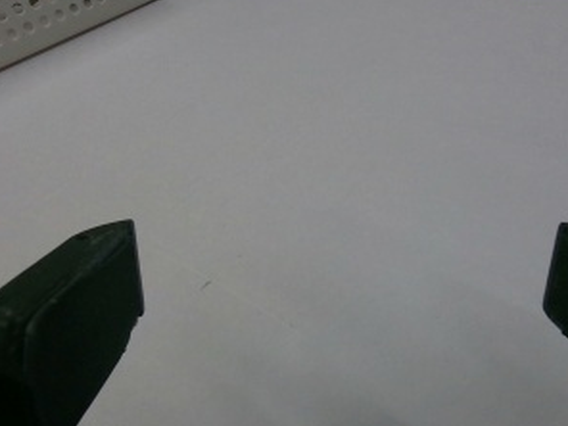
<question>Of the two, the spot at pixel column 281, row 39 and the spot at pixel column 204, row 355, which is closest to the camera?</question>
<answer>the spot at pixel column 204, row 355</answer>
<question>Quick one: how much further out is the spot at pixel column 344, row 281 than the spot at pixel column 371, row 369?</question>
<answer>1.0 inches</answer>
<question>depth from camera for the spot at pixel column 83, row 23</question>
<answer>16.0 inches</answer>
